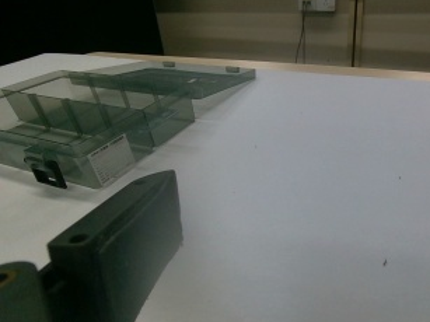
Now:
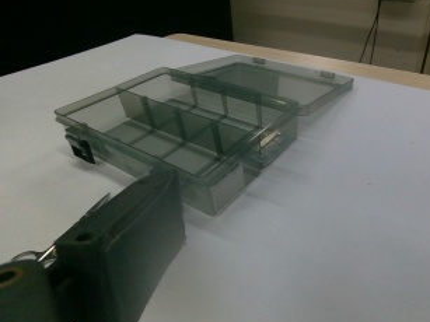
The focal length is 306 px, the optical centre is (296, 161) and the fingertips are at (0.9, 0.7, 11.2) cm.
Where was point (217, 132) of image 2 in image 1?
[108, 117]
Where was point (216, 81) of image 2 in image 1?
[114, 78]
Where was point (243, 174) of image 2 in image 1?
[130, 148]
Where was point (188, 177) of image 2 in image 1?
[61, 147]
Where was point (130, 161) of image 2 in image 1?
[8, 149]
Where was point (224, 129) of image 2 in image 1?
[113, 111]
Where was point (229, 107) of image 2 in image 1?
[130, 103]
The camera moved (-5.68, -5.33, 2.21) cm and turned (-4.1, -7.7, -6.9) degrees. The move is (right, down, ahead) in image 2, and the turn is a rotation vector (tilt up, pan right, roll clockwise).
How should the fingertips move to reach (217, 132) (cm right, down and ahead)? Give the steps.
In image 1: (108, 117)
Lens distortion: small
Corrected for the turn = (108, 117) rotated by (4.1, 7.7, 6.9) degrees = (166, 79)
Parallax in y = 79 − 132 = -53 px
Pixels from centre = 79 − 161 = -82 px
Depth = (focal length × move down − pixels from centre × move ahead) ÷ parallax = (306 × (-5.33) − (-82) × 2.21) ÷ (-53) = (-1630.98 − (-181.22)) ÷ (-53) = -1449.76 ÷ (-53) = 27.4 cm
Right of the camera = (x − centre x) × depth ÷ focal length = (217 − 296) × 27.4 ÷ 306 = -7.1 cm
Down from the camera = (y − centre y) × depth ÷ focal length = (132 − 161) × 27.4 ÷ 306 = -2.6 cm
From the fingertips = (right, down, depth) − fingertips = (-7.1, -2.6, 27.4) − (0.9, 0.7, 11.2) = (-8.0, -3.3, 16.2) cm
Between the fingers? no
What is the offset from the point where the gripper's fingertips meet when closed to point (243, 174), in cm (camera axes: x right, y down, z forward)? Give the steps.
In image 1: (130, 148)
Lens distortion: small
Corrected for the turn = (130, 148) rotated by (4.1, 7.7, 6.9) degrees = (183, 111)
Parallax in y = 111 − 174 = -63 px
Pixels from centre = 111 − 161 = -50 px
Depth = (focal length × move down − pixels from centre × move ahead) ÷ parallax = (306 × (-5.33) − (-50) × 2.21) ÷ (-63) = (-1630.98 − (-110.5)) ÷ (-63) = -1520.48 ÷ (-63) = 24.1 cm
Right of the camera = (x − centre x) × depth ÷ focal length = (243 − 296) × 24.1 ÷ 306 = -4.2 cm
Down from the camera = (y − centre y) × depth ÷ focal length = (174 − 161) × 24.1 ÷ 306 = 1.0 cm
From the fingertips = (right, down, depth) − fingertips = (-4.2, 1.0, 24.1) − (0.9, 0.7, 11.2) = (-5.1, 0.3, 12.9) cm
Between the fingers? no
